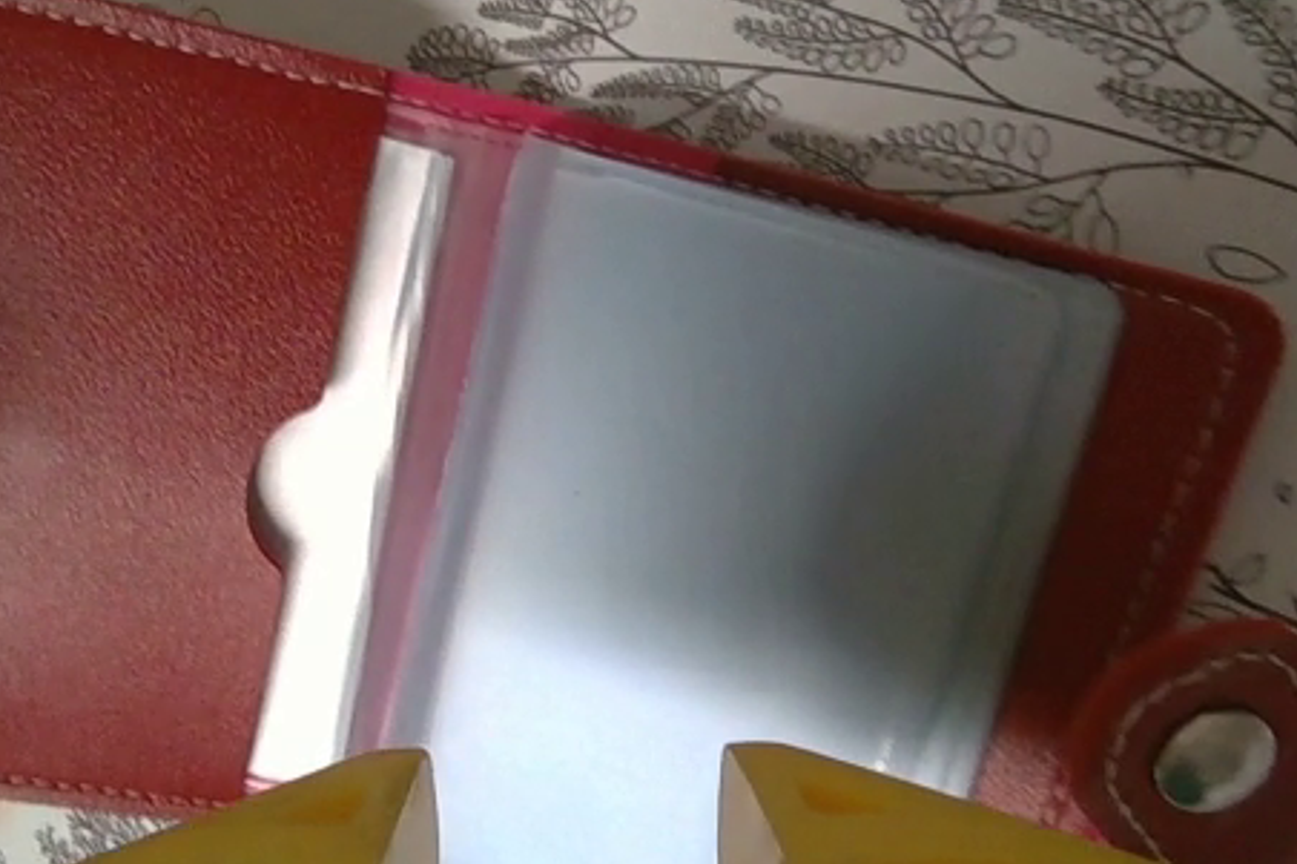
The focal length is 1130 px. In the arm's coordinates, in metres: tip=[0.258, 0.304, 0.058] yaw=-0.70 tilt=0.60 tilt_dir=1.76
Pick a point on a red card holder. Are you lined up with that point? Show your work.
Red card holder: at (113, 196)
Spot straight below the gripper: (718, 674)
Error right in the picture ~ -0.067 m
Error up in the picture ~ 0.053 m
Picture right, in the arm's axes = (cos(yaw), sin(yaw)) = (cos(-0.70), sin(-0.70)) = (0.765, -0.644)
Picture up, in the arm's axes = (-sin(yaw), cos(yaw)) = (0.644, 0.765)
Move = error right * picture right + error up * picture up = -0.067 * (0.765, -0.644) + 0.053 * (0.644, 0.765) = (-0.017, 0.084) m
New position = tip + move = (0.258, 0.304) + (-0.017, 0.084) = (0.241, 0.388) m
Distance to move = sqrt((-0.017)**2 + 0.084**2) = 0.086 m
Lined up (within 0.02 m)? 0.086 >= 0.02, so no
